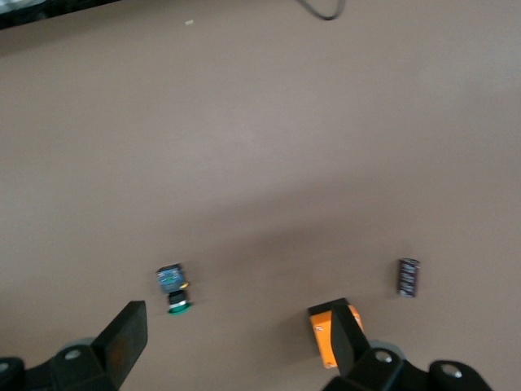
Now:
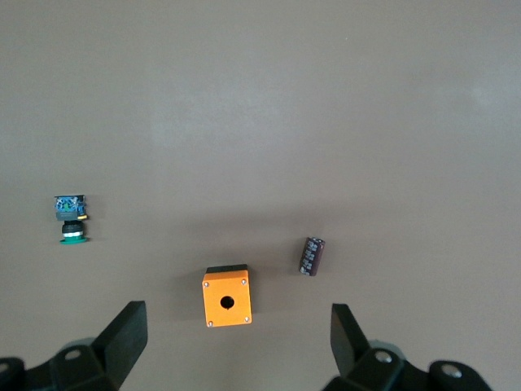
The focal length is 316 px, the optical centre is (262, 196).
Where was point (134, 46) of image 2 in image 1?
[202, 114]
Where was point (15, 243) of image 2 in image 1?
hidden
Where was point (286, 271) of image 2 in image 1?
[384, 297]
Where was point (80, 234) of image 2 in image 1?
[184, 302]
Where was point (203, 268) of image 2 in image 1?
[303, 309]
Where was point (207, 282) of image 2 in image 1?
[319, 326]
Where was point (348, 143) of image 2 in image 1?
[422, 160]
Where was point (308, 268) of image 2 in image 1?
[409, 290]
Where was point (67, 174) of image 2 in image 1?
[161, 247]
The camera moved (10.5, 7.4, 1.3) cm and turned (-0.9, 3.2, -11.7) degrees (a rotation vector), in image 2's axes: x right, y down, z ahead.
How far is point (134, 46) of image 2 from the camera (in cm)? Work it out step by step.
Match in image 1: (202, 114)
Lens distortion: small
With the camera's turn undone = (202, 114) rotated by (0.9, -3.2, 11.7) degrees = (202, 95)
Disparity in x = 202 − 134 = 68 px
Pixels from centre = 202 − 262 = -60 px
Depth = (focal length × move right − pixels from centre × move ahead) ÷ disparity = (316 × 10.5 − (-60) × 1.3) ÷ 68 = (3318 − (-78)) ÷ 68 = 3396 ÷ 68 = 49.9 cm
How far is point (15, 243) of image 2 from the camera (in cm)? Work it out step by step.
Match in image 1: hidden, so can't triangulate
Estimated depth ≈ 51.9 cm
